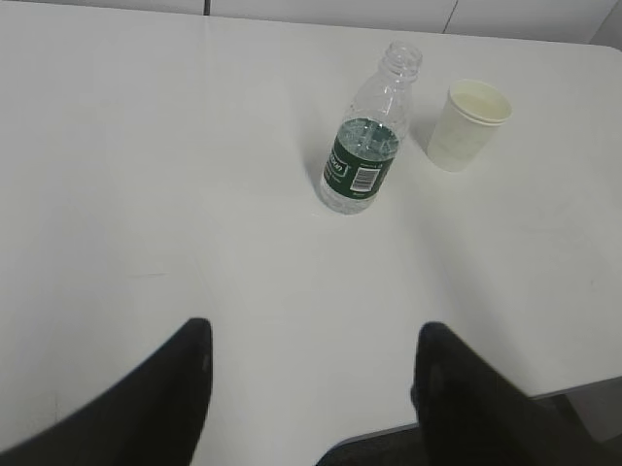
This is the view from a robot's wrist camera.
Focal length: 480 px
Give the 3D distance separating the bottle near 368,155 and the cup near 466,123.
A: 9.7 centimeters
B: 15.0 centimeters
B
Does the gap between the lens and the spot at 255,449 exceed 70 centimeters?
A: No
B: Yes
A
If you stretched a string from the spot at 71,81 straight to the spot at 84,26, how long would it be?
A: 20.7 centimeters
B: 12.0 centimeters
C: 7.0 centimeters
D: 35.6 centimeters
B
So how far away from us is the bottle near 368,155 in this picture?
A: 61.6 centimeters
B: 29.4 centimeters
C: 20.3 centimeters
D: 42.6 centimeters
D
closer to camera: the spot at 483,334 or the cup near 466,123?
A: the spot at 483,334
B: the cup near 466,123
A
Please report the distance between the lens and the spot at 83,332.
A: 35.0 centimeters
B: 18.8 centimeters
A
